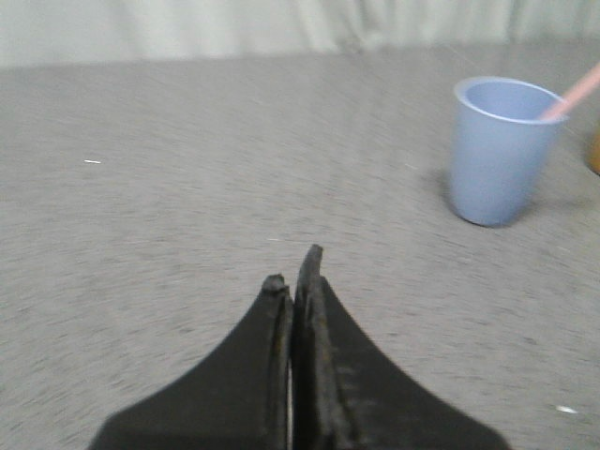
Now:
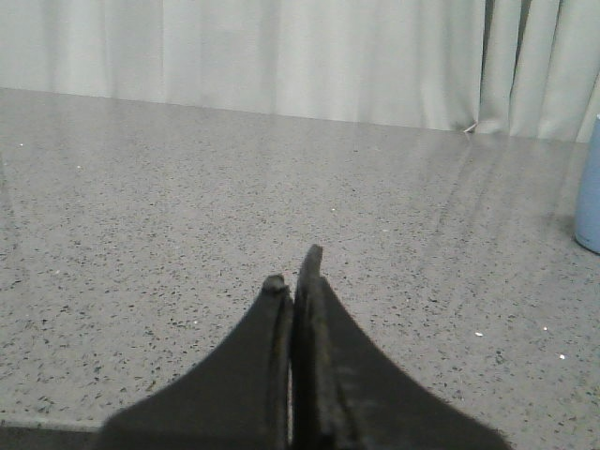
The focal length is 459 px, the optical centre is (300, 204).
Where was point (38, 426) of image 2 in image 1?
out of view
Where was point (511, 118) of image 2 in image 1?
[394, 24]
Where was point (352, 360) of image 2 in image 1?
on the gripper
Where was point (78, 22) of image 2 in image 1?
out of view
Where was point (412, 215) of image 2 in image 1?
[295, 201]
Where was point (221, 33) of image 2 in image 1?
out of view
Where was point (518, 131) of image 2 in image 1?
[404, 41]
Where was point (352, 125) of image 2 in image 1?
[231, 58]
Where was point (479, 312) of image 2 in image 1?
hidden
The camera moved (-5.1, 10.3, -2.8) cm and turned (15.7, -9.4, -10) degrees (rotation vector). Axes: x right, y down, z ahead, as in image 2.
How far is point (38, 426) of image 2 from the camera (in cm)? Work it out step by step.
Same point in image 1: out of view, so can't triangulate
Depth ≈ 18.3 cm
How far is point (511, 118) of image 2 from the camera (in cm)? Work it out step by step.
Same point in image 1: (394, 24)
Lens distortion: small
Corrected for the turn = (394, 24) rotated by (-15.7, 9.4, 10) degrees = (487, 177)
Shift in y = 177 − 118 = 59 px
Pixels from centre = 177 − 204 = -27 px
Depth = (focal length × move down − pixels from centre × move ahead) ÷ shift = (459 × 10.3 − (-27) × (-2.8)) ÷ 59 = (4727.7 − 75.6) ÷ 59 = 4652.1 ÷ 59 = 78.8 cm
